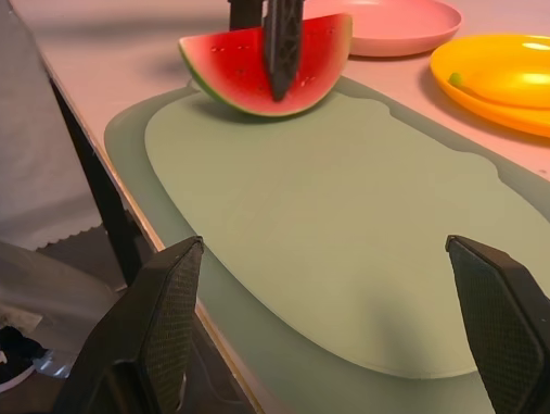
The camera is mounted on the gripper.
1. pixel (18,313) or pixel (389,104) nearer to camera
Pixel (389,104), it seems.
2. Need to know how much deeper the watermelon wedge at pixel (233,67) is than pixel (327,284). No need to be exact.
Roughly 4 in farther from the camera.
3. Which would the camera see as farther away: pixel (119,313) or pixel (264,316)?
Pixel (264,316) is the farther one.
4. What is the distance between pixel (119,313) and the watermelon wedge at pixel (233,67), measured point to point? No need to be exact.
That's roughly 10 in.
